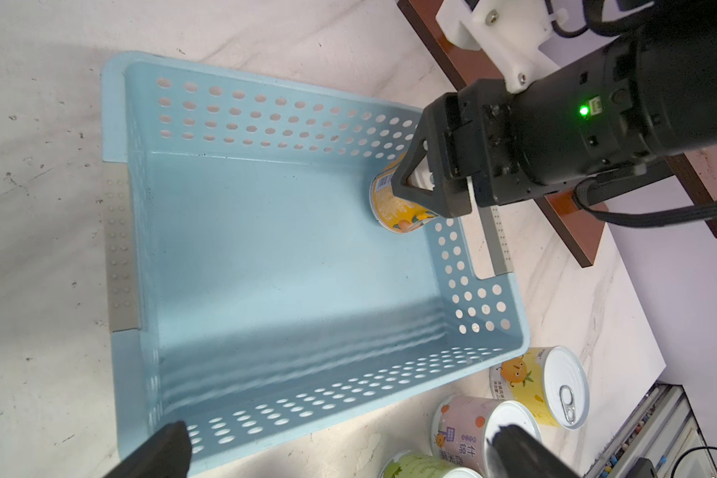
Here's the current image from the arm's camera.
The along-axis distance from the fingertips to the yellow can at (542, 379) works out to 0.16 m.
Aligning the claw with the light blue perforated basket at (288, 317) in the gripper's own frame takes 0.05 m to the left and 0.07 m down.
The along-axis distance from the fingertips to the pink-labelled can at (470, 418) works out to 0.13 m.
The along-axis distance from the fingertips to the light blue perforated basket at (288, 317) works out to 0.16 m.
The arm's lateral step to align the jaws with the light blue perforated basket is 0.05 m to the left.
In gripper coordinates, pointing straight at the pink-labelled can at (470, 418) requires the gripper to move down.
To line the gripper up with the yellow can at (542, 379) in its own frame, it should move 0.19 m to the right and 0.15 m down.
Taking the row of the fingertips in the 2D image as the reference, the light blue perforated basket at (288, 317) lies above it.
